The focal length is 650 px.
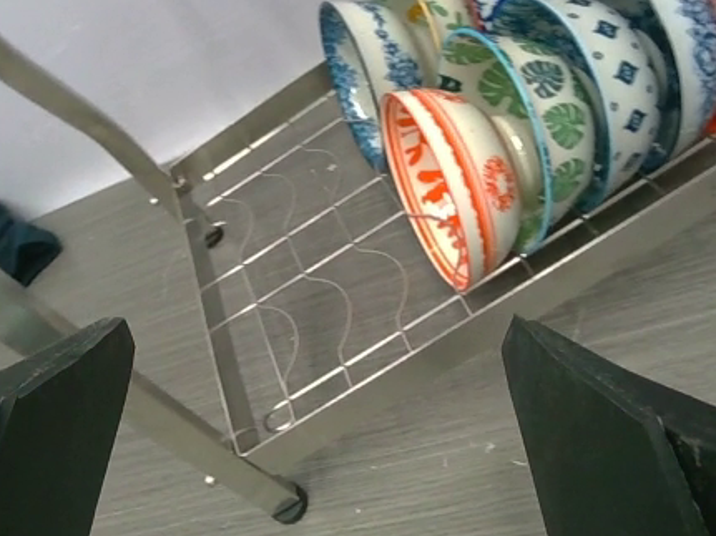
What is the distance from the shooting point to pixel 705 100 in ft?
1.008

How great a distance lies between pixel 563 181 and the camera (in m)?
0.310

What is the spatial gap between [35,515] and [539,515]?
0.897ft

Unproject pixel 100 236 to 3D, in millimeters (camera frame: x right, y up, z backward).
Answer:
(-265, 33, -659)

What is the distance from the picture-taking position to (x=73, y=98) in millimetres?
416

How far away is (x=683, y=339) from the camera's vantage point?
1.113 ft

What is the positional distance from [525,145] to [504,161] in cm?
2.7

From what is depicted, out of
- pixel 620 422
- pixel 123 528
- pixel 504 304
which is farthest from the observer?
pixel 123 528

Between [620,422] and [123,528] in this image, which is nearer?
[620,422]

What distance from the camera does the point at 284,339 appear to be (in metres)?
0.463

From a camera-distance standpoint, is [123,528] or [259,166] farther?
[259,166]

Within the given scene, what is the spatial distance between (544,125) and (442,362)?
124 millimetres

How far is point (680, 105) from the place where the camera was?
0.306 metres

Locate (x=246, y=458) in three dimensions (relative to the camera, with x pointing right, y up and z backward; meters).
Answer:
(-0.057, -0.097, -0.332)

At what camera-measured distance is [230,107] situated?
0.660 meters

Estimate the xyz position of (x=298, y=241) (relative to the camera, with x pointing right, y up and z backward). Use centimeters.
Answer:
(-4.7, 2.1, -51.5)

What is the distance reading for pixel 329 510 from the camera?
37.3 centimetres

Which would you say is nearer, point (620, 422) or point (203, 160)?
point (620, 422)

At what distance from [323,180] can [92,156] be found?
313mm

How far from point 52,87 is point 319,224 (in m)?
0.215

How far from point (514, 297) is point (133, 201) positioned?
0.478m

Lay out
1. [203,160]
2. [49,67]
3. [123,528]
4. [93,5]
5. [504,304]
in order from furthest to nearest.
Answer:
[49,67]
[93,5]
[203,160]
[123,528]
[504,304]

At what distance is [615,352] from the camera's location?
351 mm
